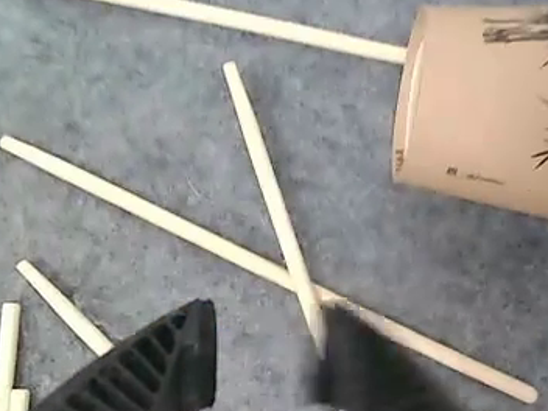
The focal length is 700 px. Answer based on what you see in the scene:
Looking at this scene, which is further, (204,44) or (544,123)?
(204,44)

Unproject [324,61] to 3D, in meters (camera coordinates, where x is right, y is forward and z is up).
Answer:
(0.017, 0.243, 0.050)

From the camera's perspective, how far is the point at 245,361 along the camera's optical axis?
0.230 metres

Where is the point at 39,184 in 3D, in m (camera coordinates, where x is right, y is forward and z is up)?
(-0.077, 0.231, 0.007)

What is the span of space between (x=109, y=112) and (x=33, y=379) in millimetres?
90

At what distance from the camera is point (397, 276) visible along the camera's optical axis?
0.237 metres

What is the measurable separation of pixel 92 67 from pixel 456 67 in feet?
0.393

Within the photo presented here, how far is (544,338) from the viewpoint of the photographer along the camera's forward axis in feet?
0.784

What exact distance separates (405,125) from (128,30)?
0.335 ft

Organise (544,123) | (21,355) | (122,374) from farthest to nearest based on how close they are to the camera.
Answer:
(21,355), (544,123), (122,374)

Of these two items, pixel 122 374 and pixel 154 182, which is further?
pixel 154 182

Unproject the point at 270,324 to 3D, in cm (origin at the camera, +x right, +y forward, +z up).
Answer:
(-0.1, 23.2, -4.0)

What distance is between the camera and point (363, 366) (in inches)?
4.51

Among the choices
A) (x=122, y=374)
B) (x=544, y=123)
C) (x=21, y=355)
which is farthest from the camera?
(x=21, y=355)

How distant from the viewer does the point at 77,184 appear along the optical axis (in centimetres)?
22.9

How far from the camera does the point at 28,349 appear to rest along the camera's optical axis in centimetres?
22.5

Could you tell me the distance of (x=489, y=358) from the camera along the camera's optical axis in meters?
0.237

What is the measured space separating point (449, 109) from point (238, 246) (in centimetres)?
8.2

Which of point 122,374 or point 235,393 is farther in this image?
point 235,393

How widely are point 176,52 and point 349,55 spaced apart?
5.9 centimetres

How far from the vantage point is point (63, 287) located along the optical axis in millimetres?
228

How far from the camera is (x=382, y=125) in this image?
24.2 centimetres

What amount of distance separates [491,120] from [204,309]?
10.3 cm
